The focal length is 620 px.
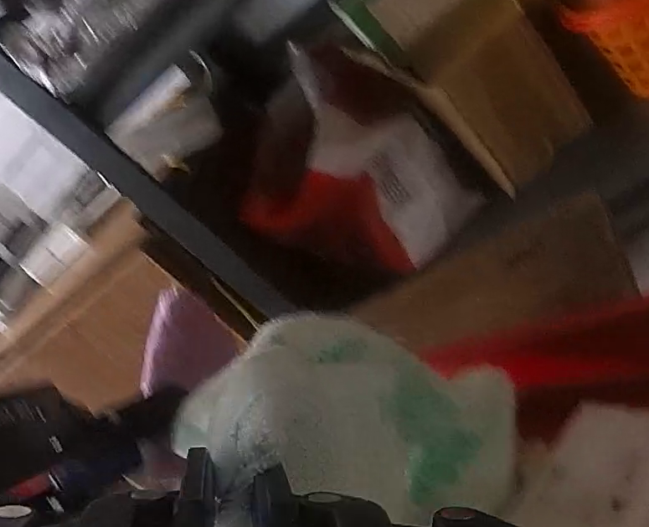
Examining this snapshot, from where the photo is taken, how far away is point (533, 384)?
0.847 feet

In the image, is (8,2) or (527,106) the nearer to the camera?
(8,2)

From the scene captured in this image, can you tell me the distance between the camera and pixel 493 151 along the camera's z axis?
59.5 centimetres

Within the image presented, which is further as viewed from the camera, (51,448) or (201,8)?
(201,8)

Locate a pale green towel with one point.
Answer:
(347, 418)

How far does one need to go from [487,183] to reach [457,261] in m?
0.234

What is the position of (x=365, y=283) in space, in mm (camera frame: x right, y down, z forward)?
(47, 22, 708)

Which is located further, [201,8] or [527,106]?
[527,106]

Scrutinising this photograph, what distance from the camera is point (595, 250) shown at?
14.09 inches

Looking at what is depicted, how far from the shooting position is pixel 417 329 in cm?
42.4

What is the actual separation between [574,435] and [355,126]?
460 mm

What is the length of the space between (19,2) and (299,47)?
300 mm

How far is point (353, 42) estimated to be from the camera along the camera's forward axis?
2.001ft

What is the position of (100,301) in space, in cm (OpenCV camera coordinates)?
(-23.7, 3.8, 63.6)

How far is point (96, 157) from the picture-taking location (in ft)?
1.701

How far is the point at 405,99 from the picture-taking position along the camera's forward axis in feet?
2.016

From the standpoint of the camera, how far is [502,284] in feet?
1.300

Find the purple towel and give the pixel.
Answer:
(183,347)

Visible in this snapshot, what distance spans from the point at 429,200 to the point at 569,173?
149mm
